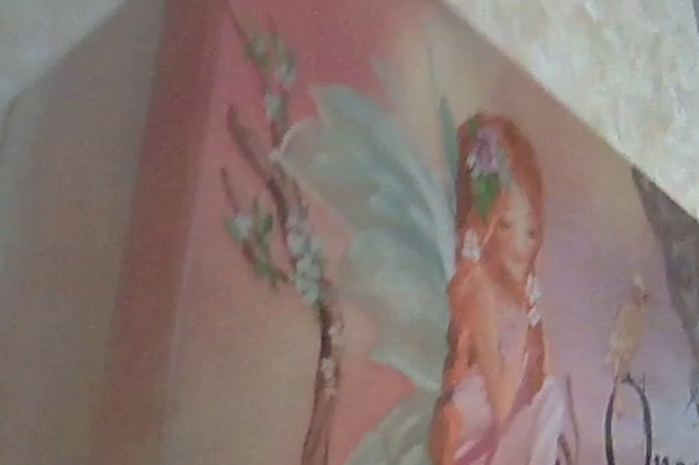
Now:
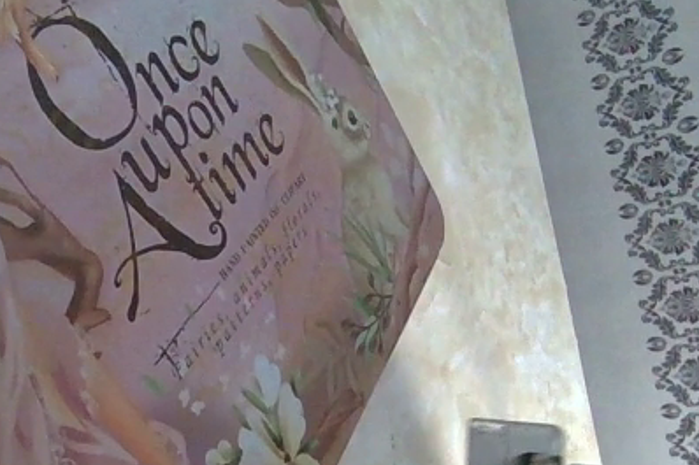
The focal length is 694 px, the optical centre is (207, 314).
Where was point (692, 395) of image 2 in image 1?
out of view
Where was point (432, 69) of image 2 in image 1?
[605, 75]
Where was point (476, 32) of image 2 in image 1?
out of view
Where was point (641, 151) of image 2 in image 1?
out of view
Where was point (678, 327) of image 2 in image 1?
out of view
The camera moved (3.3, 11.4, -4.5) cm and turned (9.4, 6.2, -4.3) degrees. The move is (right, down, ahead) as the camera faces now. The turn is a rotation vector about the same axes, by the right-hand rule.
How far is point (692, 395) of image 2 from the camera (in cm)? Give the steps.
Match in image 1: out of view, so can't triangulate
Depth ≈ 58.7 cm
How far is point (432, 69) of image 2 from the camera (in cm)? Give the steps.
Match in image 1: (605, 75)
Lens distortion: small
Without the rotation = (605, 75) rotated by (-9.4, -6.2, 4.3) degrees = (509, 230)
Parallax in y = 230 - 69 = 161 px
Pixels from centre = 230 - 314 = -84 px
Depth = (focal length × move down - pixels from centre × move ahead) / parallax = (694 × 11.4 - (-84) × (-4.5)) / 161 = (7911.6 - 378) / 161 = 7533.6 / 161 = 46.8 cm
